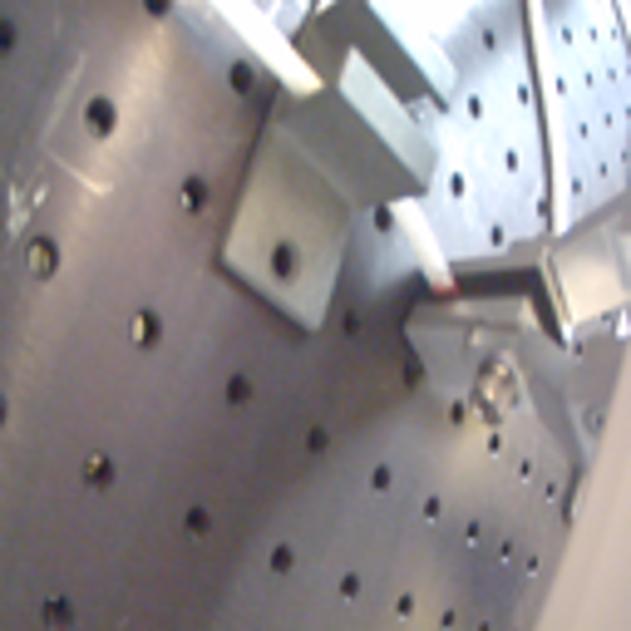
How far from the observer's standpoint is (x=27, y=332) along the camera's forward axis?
0.289 ft

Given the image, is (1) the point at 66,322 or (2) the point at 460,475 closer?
(1) the point at 66,322

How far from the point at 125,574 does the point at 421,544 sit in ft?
0.296

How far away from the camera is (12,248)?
8.6 centimetres

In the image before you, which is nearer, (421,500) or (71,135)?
(71,135)

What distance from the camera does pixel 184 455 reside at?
0.108 m

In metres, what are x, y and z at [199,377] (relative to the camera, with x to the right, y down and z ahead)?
(-0.026, 0.009, 0.110)

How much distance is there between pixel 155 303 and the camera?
0.341 feet

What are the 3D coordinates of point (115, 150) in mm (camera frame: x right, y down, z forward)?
(-41, -26, 98)

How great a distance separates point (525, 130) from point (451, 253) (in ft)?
0.199

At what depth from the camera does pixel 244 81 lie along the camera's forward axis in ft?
0.398

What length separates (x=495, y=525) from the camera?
0.176 metres

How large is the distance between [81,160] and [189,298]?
3.2 centimetres

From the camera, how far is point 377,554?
142 millimetres

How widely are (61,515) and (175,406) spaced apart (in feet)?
0.098

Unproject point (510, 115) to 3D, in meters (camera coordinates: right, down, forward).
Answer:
(0.071, -0.057, 0.179)

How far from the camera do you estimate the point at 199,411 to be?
0.110m

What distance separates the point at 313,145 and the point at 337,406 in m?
0.050

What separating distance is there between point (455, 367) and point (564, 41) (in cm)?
15.3

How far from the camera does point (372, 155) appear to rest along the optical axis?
11.0 cm

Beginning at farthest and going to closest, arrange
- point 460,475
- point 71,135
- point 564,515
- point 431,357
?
point 564,515, point 460,475, point 431,357, point 71,135

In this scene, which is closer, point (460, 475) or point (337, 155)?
point (337, 155)

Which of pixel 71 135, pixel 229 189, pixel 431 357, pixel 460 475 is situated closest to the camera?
pixel 71 135
